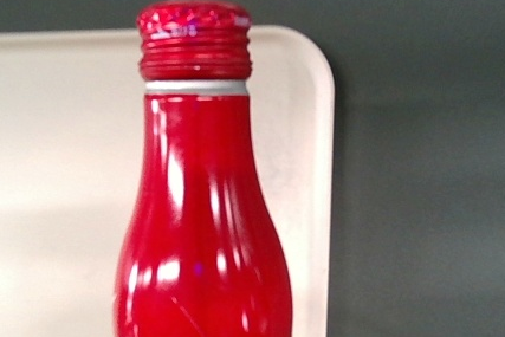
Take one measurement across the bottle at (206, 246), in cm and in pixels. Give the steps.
Real span ≈ 4.0 cm
Endpoints: (123, 246), (280, 246)
Span in pixels = 280 - 123 = 157 px
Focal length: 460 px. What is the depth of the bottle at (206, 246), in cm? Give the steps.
Depth = focal length × real span / span in pixels = 460 × 4.0 / 157 = 11.7 cm
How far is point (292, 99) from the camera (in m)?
0.256
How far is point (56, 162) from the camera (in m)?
0.277
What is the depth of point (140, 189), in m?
0.114
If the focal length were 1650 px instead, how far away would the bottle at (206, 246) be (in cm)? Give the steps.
Depth = focal length × real span / span in pixels = 1650 × 4.0 / 157 = 42.0 cm
